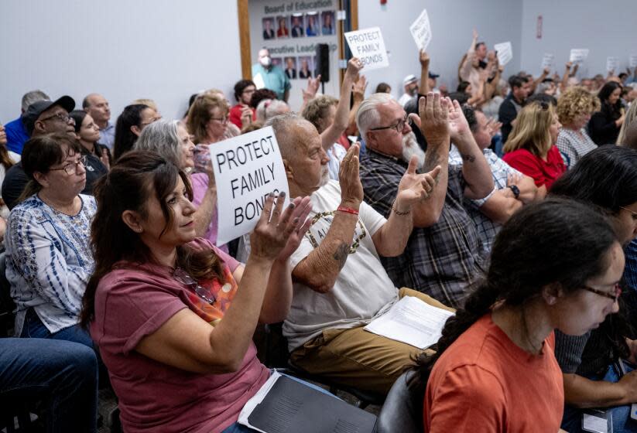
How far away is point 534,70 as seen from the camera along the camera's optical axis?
12273 millimetres

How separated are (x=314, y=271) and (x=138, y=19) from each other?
152 inches

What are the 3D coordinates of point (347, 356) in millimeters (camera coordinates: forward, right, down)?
(1915, 104, 495)

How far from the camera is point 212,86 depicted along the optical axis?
5.56 meters

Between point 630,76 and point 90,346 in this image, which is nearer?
point 90,346

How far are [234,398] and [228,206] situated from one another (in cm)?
54

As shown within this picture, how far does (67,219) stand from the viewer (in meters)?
2.36

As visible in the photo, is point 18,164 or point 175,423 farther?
point 18,164

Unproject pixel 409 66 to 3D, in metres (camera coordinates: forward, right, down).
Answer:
(8.62, 1.44, -2.38)

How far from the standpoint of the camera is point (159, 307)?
4.40ft

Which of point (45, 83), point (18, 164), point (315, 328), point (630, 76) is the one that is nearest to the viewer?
point (315, 328)

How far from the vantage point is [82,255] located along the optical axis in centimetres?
235

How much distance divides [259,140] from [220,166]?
0.20 m

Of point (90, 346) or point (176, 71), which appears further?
point (176, 71)

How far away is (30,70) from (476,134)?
3.35 meters

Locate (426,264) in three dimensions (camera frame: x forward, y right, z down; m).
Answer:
(2.44, 0.48, 0.22)

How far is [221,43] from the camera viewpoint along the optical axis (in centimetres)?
556

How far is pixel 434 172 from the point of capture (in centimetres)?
221

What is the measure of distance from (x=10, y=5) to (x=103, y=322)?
11.9ft

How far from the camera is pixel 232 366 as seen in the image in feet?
4.39

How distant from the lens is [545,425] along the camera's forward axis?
117 centimetres

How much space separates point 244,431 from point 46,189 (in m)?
1.48

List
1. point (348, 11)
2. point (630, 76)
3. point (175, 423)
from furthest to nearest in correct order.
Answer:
point (630, 76), point (348, 11), point (175, 423)
